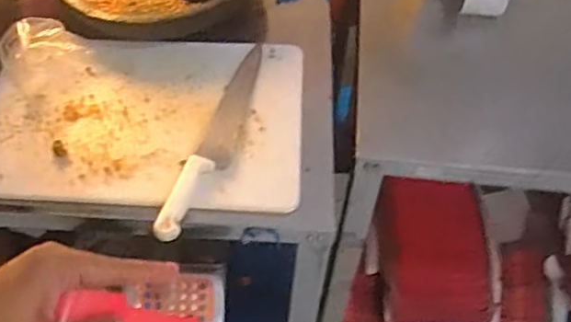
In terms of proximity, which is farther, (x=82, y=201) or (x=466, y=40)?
(x=466, y=40)

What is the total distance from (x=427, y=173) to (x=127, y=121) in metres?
0.410

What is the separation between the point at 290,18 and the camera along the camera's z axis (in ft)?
3.423

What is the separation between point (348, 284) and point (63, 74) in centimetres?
59.4

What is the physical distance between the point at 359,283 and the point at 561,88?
56.6 centimetres

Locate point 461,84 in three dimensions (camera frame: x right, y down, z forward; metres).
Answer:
(0.362, -0.159, 1.346)

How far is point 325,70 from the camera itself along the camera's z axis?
3.493ft

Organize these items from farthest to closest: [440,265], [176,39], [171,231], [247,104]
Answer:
[440,265] > [176,39] > [247,104] > [171,231]

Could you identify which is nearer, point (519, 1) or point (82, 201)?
point (82, 201)

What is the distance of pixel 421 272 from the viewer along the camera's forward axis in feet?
4.595

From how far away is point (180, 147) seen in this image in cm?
82.5

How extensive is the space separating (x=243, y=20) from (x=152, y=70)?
167 mm

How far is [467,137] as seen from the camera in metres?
1.387

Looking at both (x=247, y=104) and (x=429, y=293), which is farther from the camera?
(x=429, y=293)

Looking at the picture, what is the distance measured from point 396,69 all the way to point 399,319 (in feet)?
1.738

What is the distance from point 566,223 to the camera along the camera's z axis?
1405mm

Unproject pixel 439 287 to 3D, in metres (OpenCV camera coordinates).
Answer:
(0.322, 0.265, 1.348)

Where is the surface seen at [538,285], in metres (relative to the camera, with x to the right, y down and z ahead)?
(0.552, 0.274, 1.430)

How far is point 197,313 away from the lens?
99.1 centimetres

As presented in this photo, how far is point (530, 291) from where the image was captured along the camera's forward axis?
4.618 feet

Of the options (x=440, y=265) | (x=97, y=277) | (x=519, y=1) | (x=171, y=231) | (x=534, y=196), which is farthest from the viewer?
(x=534, y=196)

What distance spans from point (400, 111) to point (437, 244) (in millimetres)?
303

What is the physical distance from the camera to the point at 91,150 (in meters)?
0.816
